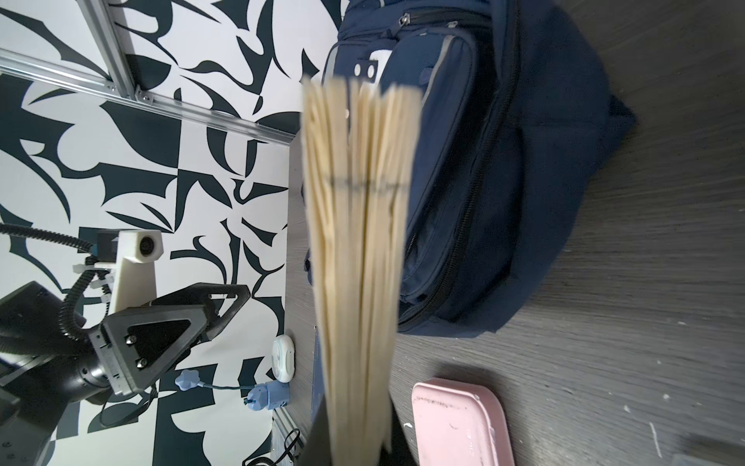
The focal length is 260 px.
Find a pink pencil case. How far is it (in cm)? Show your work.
Pixel: (459, 414)
Edge pixels: (414, 422), (506, 422)
Size in the image = 506 - 414 = 92 px
Actual size ≈ 9.0 cm
Distance = focal length * actual size / size in the image = 260 * 9.0 / 92 = 25.4 cm
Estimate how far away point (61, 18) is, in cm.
48.8
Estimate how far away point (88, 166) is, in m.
0.63
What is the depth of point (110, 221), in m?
0.64
